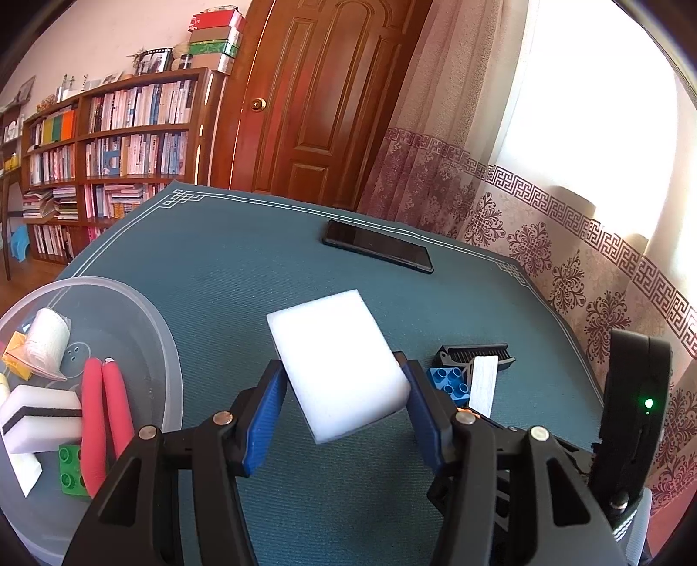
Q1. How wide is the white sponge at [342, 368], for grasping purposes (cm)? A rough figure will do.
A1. Looks like 4 centimeters.

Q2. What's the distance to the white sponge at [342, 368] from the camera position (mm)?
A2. It's roughly 107 millimeters from the lens.

